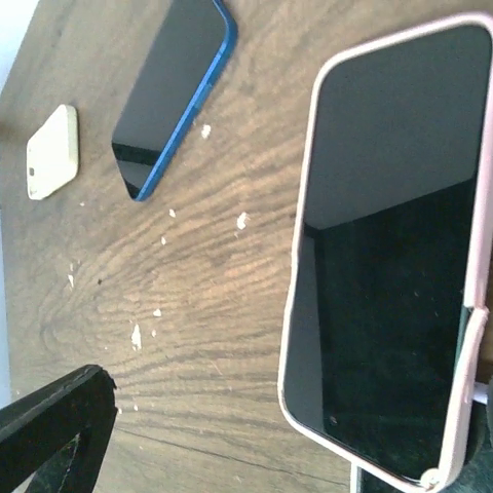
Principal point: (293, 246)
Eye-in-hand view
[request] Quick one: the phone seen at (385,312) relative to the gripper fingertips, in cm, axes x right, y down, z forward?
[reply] (3.0, -1.1, 4.4)
